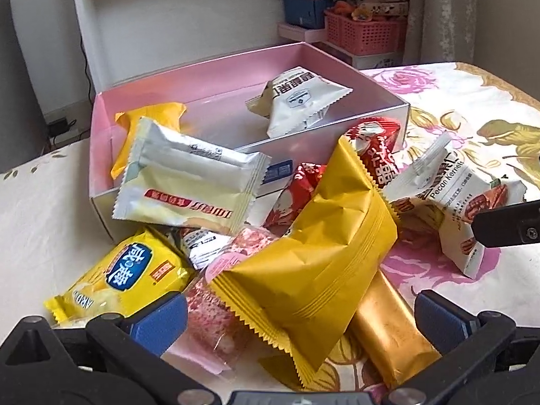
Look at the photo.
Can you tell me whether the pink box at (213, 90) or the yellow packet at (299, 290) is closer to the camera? The yellow packet is closer.
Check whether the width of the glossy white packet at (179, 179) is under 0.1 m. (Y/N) Y
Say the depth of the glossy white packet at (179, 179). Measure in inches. Close to 8.1 in.
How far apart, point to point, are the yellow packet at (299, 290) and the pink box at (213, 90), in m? Straight line: 0.310 m.
